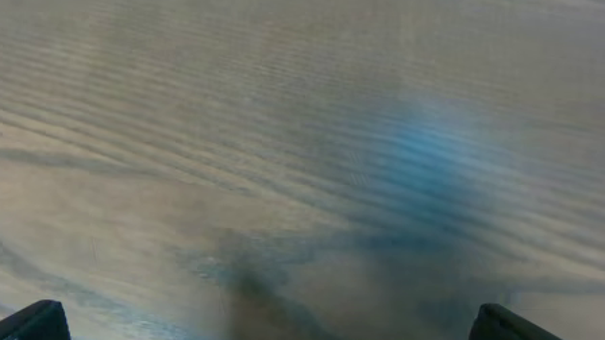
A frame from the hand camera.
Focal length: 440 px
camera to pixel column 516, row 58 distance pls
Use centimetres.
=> 26.9
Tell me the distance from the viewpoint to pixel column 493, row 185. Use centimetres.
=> 23.1
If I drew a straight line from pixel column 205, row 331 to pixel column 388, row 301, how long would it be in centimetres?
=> 8.3
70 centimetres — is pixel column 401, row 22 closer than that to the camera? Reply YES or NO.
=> YES
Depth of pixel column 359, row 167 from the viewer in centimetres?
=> 23.1
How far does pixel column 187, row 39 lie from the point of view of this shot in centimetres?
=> 26.3
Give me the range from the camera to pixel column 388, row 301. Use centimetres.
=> 20.2
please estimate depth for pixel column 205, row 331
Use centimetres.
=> 19.1
